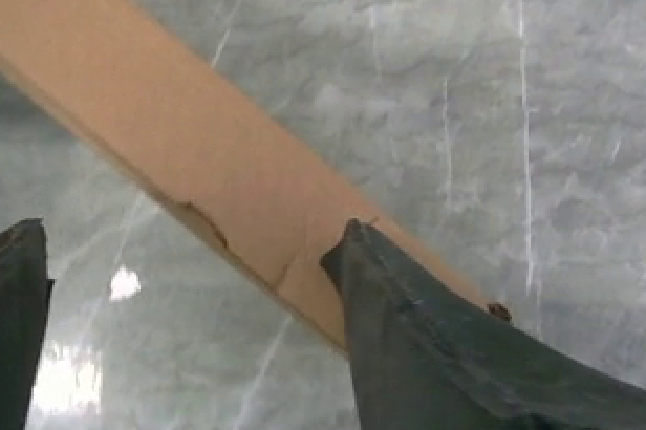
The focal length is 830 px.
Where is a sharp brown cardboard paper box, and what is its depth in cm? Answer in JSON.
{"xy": [49, 22], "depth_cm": 15.7}
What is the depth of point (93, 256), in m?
0.240
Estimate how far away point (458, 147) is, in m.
0.237
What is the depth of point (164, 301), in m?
0.238
